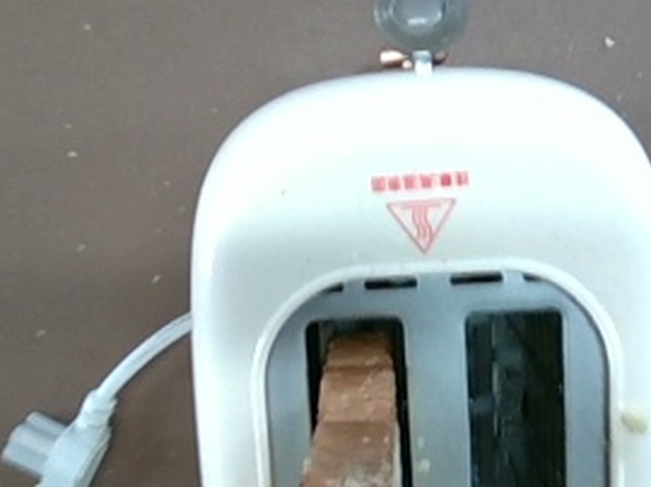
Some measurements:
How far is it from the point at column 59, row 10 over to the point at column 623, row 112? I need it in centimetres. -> approx 23 centimetres
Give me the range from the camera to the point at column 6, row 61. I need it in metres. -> 0.40 metres, roughly.
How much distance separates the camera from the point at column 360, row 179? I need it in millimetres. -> About 231 millimetres.
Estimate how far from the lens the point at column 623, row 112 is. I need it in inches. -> Approximately 15 inches.
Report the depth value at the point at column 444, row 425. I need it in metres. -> About 0.24 metres.
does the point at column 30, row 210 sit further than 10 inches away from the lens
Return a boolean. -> True
